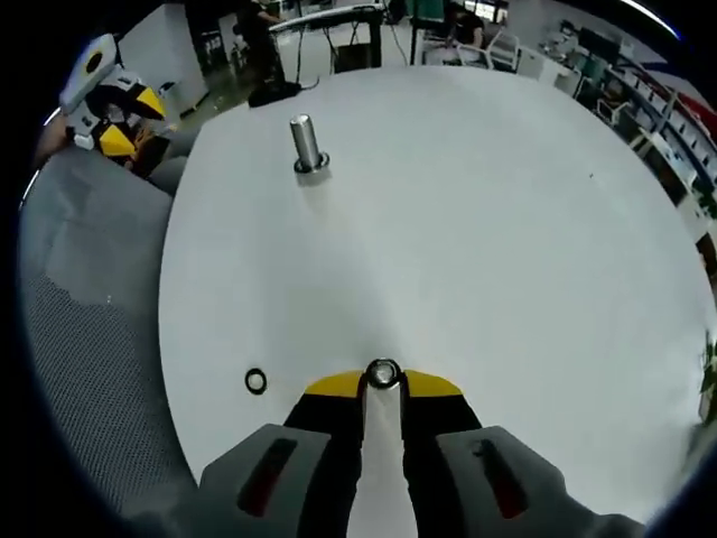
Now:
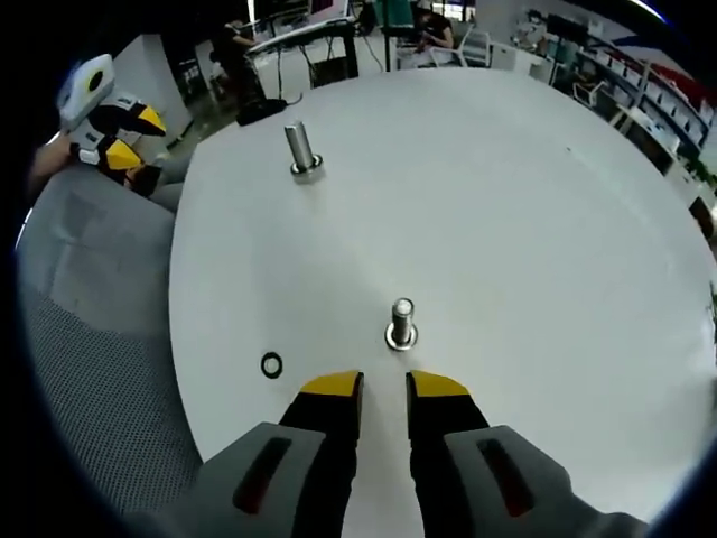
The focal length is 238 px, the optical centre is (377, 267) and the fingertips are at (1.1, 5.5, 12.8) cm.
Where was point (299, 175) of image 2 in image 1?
[303, 174]
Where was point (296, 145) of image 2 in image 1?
[301, 141]
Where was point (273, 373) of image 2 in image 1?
[258, 389]
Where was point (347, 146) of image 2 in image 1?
[359, 143]
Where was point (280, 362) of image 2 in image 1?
[264, 379]
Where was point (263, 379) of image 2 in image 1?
[248, 394]
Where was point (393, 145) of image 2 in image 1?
[409, 148]
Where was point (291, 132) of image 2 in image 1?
[297, 128]
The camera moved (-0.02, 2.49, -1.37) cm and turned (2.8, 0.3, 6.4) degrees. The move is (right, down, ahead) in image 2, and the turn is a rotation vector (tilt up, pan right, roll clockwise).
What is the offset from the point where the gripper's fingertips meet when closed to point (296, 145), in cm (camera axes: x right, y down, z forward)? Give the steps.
In image 1: (301, 141)
Lens distortion: too large to triangulate
Depth by eye ≈ 19.6 cm
Right of the camera ≈ -7.7 cm
Down from the camera ≈ -11.7 cm
From the fingertips = (right, down, depth) − fingertips = (-7.7, -11.7, 19.6) − (1.1, 5.5, 12.8) = (-8.8, -17.2, 6.8) cm
Between the fingers? no
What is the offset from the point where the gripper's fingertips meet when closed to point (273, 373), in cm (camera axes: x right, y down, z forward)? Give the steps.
In image 1: (258, 389)
Lens distortion: too large to triangulate
Depth by eye ≈ 13.7 cm
Right of the camera ≈ -6.9 cm
Down from the camera ≈ 7.1 cm
From the fingertips = (right, down, depth) − fingertips = (-6.9, 7.1, 13.7) − (1.1, 5.5, 12.8) = (-8.0, 1.6, 0.9) cm
Between the fingers? no
